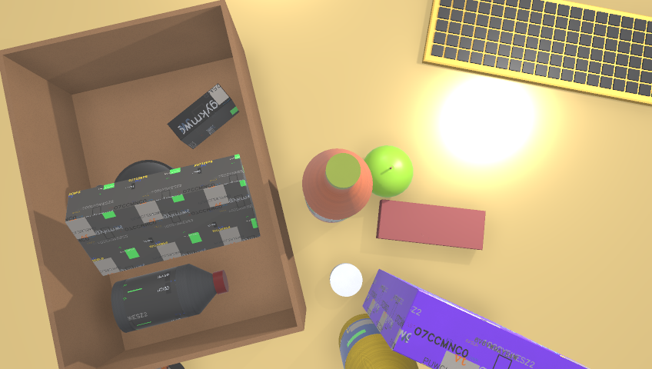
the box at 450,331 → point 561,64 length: 48.7 cm
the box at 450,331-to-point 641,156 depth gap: 30.9 cm
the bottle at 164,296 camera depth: 66.0 cm
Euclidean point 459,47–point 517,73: 9.1 cm
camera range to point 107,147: 74.5 cm
